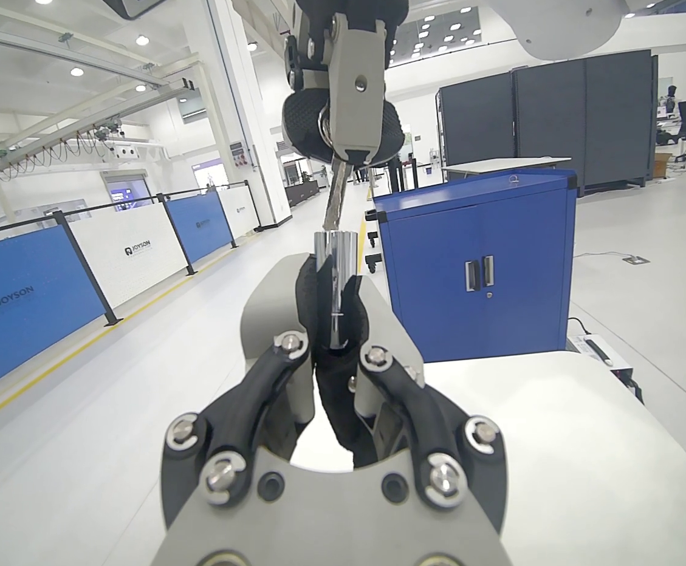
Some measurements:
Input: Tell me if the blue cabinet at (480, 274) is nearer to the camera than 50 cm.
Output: nope
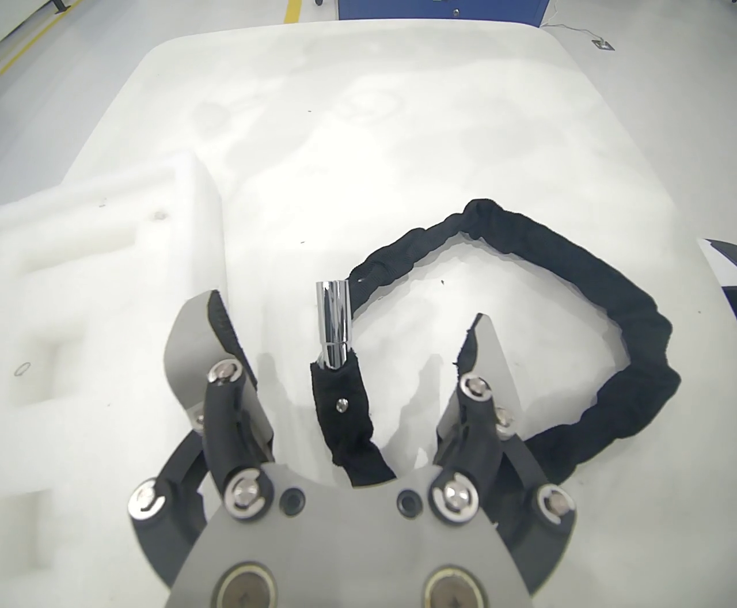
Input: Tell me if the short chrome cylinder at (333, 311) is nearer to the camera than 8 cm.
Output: nope
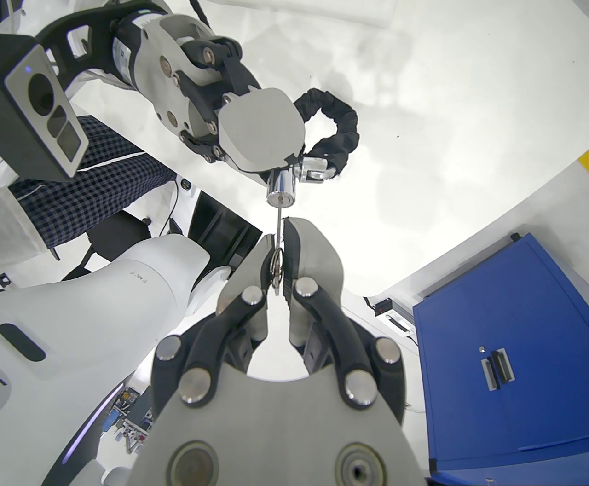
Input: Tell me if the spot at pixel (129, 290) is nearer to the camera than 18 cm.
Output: nope
